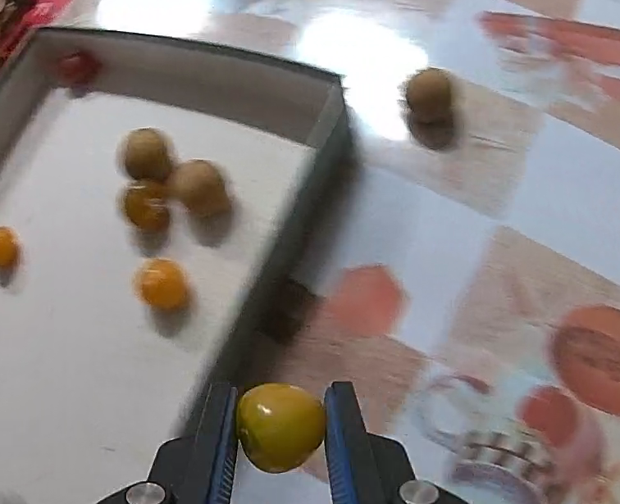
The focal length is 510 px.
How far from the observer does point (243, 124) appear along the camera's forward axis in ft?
0.793

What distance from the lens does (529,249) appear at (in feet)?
0.650

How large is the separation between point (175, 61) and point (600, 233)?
22.1cm

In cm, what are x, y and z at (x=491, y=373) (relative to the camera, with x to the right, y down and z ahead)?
(7.2, 4.7, 18.6)

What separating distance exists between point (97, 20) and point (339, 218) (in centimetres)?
23.1

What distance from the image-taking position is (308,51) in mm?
252

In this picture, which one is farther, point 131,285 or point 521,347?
point 131,285

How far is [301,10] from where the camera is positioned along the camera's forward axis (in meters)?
0.263

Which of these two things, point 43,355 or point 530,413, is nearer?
point 530,413

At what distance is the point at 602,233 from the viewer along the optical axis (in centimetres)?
19.3

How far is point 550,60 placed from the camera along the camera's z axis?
0.224 m

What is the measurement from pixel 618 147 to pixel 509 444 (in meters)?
0.144

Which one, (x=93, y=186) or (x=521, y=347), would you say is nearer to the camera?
(x=521, y=347)

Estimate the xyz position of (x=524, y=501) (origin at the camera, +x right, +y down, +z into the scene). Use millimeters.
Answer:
(85, 96, 167)

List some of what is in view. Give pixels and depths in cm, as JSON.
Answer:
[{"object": "yellow-green fruit", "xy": [280, 425], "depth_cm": 10.5}, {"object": "brown fruit", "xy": [427, 95], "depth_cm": 20.8}]

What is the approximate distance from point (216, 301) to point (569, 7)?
0.246 meters

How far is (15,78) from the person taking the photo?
26.1 cm

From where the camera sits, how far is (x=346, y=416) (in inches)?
3.88
